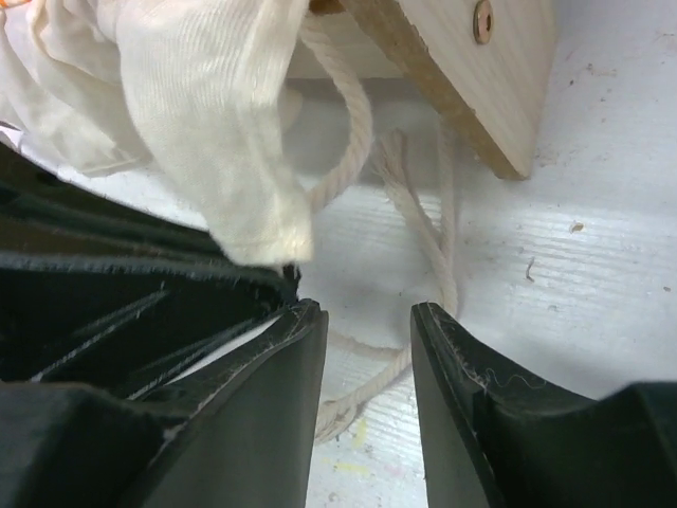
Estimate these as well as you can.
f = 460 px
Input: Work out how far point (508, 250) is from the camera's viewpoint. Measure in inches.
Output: Measured from the camera, point (508, 250) is 8.3 in away.
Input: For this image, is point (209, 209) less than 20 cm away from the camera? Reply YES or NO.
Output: YES.
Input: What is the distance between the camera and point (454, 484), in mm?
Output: From where the picture was taken, point (454, 484) is about 75 mm away.
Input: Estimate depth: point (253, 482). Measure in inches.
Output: From the lens, point (253, 482) is about 2.9 in away.
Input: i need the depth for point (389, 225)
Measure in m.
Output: The distance from the camera to point (389, 225) is 0.247 m.
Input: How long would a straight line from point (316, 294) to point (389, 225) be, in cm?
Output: Going straight from point (316, 294) to point (389, 225) covers 5.9 cm.
